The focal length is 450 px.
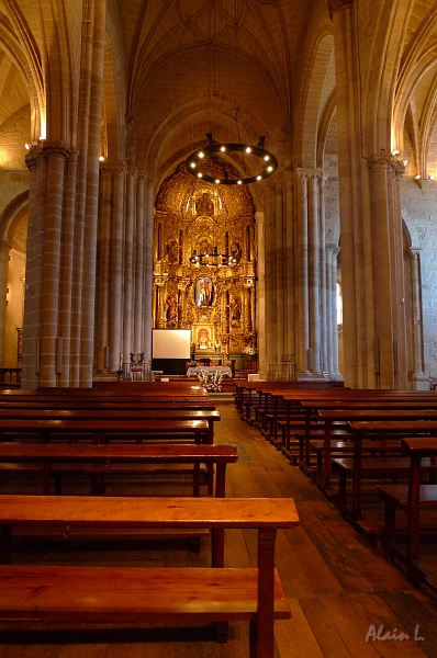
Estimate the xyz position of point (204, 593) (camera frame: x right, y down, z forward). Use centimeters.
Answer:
(-5, 92, 155)

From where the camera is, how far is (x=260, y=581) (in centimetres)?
144

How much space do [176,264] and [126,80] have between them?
37.2 ft

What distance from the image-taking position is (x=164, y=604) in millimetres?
1454

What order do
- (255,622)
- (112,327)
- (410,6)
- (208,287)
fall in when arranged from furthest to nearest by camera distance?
(208,287) > (112,327) > (410,6) > (255,622)

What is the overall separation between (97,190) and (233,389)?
456 inches

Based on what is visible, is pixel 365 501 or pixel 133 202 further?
pixel 133 202

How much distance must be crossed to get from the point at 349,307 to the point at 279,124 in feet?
34.9

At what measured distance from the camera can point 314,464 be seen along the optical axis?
5551 mm

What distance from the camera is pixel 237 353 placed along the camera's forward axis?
25656 mm

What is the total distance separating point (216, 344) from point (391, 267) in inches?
654

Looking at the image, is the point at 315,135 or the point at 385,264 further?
the point at 315,135

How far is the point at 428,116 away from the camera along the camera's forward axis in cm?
1731

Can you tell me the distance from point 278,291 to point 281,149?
5.59 m

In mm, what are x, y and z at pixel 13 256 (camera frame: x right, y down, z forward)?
(-9463, -3374, 20766)

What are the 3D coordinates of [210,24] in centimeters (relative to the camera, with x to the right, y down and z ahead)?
(-31, -1151, 1697)

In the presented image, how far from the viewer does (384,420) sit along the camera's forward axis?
4082mm

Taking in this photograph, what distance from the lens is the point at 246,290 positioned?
85.5ft

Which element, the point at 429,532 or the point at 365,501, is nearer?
the point at 429,532

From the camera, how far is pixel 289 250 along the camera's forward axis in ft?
57.4

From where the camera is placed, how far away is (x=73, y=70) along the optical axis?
9.37 m

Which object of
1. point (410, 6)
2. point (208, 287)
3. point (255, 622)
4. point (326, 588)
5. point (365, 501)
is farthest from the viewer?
point (208, 287)

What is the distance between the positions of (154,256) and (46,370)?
1808 cm
